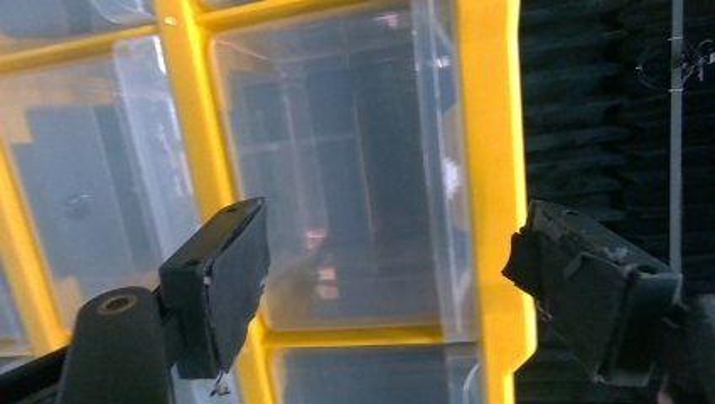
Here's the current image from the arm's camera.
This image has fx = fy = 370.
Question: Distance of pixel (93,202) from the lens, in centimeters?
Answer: Around 14.9 cm.

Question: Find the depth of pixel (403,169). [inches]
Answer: Around 4.9 in.

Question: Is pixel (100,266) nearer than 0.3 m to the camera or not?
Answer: Yes.

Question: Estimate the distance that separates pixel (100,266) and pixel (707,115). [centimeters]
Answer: Around 224.3 cm.

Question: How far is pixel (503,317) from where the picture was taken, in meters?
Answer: Around 0.120 m.

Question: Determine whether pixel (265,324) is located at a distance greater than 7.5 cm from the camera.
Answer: Yes.

